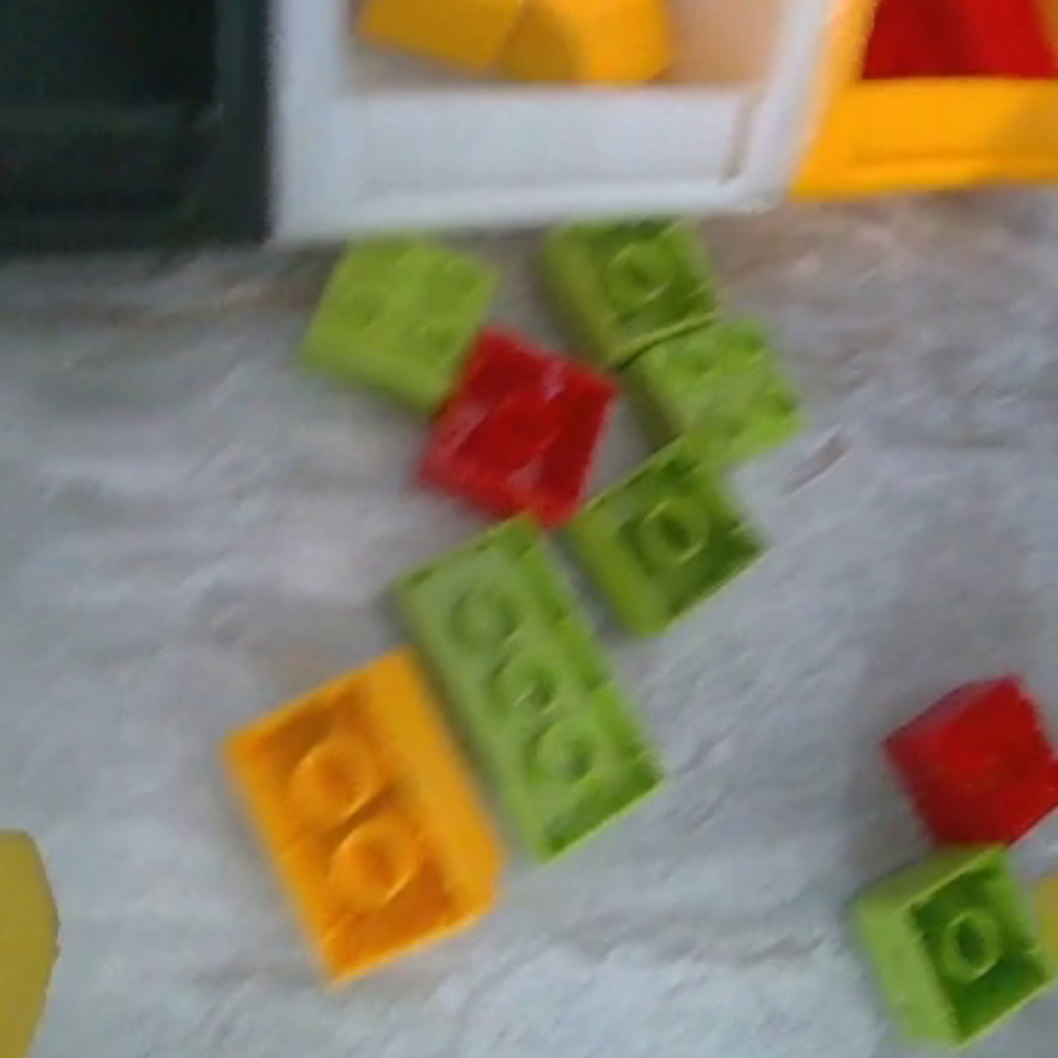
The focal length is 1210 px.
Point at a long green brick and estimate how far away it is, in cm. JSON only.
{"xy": [525, 688], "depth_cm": 24.7}
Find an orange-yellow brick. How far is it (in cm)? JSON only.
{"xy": [363, 811], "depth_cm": 21.4}
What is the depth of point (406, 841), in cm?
20.9
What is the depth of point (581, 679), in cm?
25.2
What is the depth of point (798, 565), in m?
0.295
